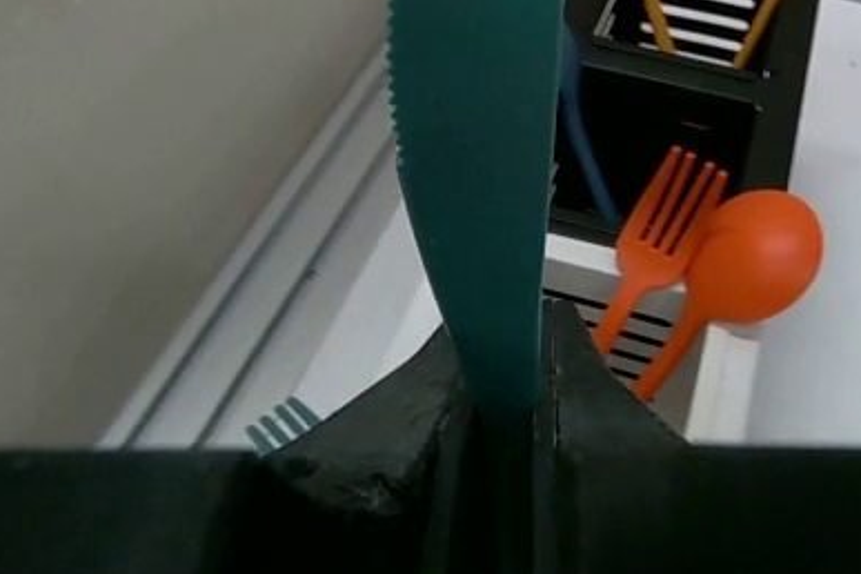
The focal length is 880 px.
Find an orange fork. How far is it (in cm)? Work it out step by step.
Location: (661, 232)
Endpoints: (619, 239), (683, 271)
Apparent size = sqrt((683 - 619)**2 + (271 - 239)**2) = 72 px
Actual size ~ 2.2 cm
Distance from the camera = focal length * actual size / apparent size = 880 * 2.2 / 72 = 26.9 cm
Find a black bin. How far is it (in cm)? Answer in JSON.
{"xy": [648, 99], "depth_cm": 34.6}
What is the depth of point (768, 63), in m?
0.350
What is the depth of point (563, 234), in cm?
28.6
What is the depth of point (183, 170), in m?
0.434
